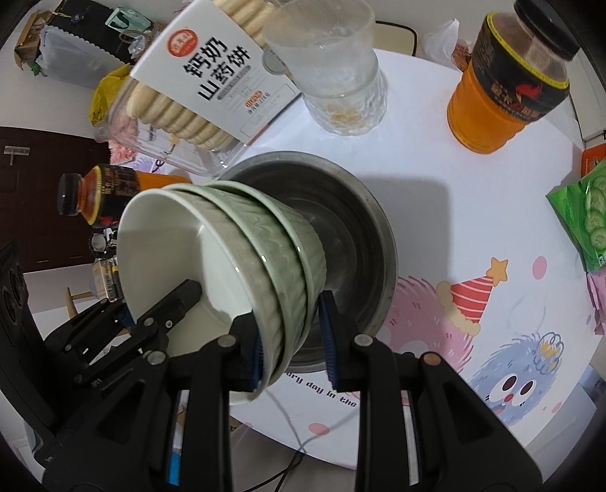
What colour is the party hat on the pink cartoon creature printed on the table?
Red with pale stripes

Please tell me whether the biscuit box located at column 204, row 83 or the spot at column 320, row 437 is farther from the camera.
spot at column 320, row 437

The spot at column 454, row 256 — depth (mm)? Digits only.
175

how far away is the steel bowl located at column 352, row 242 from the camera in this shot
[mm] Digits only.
198

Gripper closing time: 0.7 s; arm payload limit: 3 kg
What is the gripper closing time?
0.7 s

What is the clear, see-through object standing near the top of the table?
It is a clear drinking glass.

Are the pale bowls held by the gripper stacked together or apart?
They are stacked together, one inside another.

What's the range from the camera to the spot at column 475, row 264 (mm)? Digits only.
167

